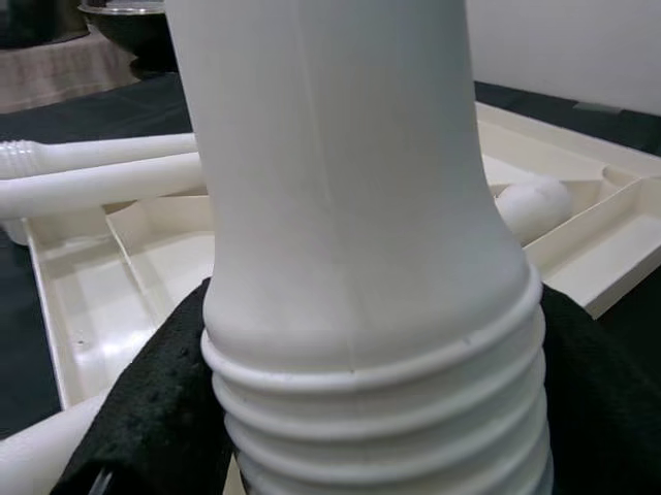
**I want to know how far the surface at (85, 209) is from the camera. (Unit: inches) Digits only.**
11.6

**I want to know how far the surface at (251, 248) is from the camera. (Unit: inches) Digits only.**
2.4

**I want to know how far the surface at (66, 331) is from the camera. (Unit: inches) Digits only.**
9.1

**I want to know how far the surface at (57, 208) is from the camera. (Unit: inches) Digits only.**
11.1

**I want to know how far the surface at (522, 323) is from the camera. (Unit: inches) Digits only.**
2.4

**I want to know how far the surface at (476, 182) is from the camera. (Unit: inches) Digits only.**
2.5

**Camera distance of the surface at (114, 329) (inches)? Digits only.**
9.6

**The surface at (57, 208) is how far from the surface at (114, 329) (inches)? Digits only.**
4.0

